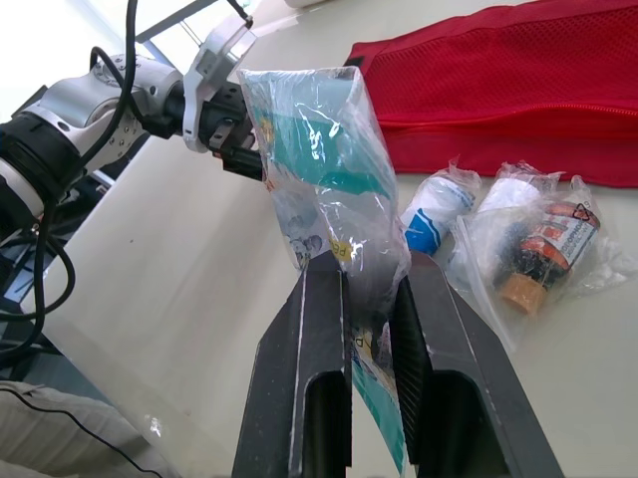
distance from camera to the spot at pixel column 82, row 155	0.314 metres
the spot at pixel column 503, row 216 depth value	0.229 metres
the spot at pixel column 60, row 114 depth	0.308 metres
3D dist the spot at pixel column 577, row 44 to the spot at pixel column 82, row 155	0.392 metres
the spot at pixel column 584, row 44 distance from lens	0.280 metres
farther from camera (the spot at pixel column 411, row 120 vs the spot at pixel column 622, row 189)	the spot at pixel column 411, row 120
